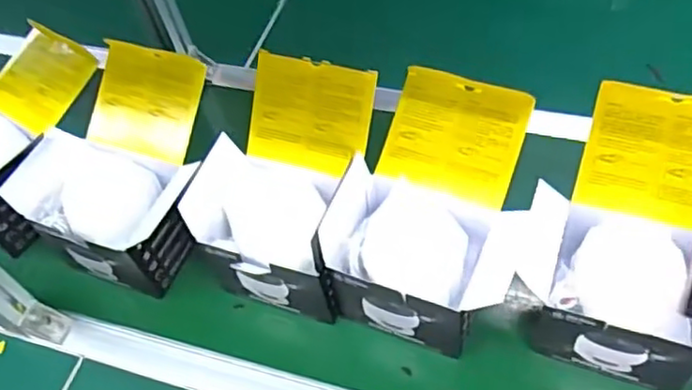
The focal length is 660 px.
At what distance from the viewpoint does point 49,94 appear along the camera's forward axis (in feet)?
2.757

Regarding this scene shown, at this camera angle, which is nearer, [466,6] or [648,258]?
[648,258]

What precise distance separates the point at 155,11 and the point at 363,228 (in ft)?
1.366

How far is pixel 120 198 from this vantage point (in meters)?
0.795

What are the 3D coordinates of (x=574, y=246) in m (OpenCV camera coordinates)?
(0.237, 0.053, 0.684)

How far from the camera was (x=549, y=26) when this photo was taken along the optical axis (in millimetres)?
1024

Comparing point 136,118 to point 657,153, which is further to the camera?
point 136,118

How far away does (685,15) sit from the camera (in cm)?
95.4

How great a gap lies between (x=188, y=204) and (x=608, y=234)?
1.444 feet

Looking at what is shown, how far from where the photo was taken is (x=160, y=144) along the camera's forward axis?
77.9cm

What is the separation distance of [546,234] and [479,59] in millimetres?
484

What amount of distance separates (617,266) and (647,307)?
4.7 cm

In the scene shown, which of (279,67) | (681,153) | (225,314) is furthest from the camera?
(225,314)

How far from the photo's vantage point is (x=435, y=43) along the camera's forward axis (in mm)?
1072

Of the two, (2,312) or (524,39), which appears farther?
(524,39)

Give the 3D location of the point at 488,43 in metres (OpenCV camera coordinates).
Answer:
(0.229, -0.243, 1.055)

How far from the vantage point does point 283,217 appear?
76.2 cm

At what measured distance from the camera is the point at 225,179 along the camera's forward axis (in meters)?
0.732

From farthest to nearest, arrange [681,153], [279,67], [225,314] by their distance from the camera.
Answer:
[225,314] → [279,67] → [681,153]

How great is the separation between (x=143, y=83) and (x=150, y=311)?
0.364m

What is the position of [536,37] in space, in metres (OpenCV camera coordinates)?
(0.300, -0.248, 1.033)

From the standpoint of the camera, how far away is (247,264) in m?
0.698

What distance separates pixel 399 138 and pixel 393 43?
0.404 metres
